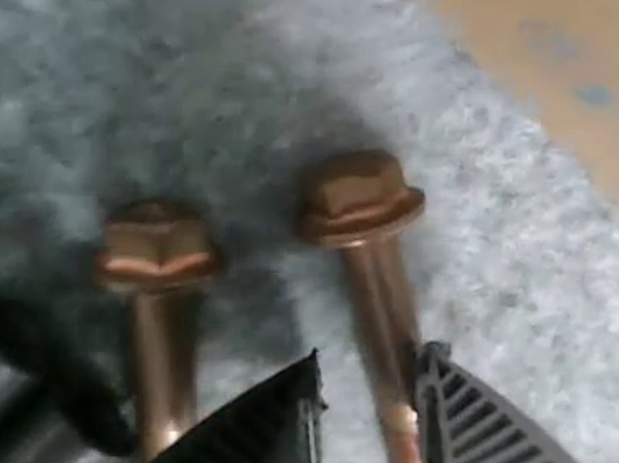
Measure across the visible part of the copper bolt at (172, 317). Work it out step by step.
True size: about 3.3 cm
Edges: (142, 201), (195, 403)
Apparent size = sqrt((195 - 142)^2 + (403 - 201)^2) = 209 px
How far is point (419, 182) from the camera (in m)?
0.124
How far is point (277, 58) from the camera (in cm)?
11.3
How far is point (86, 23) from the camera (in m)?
0.106
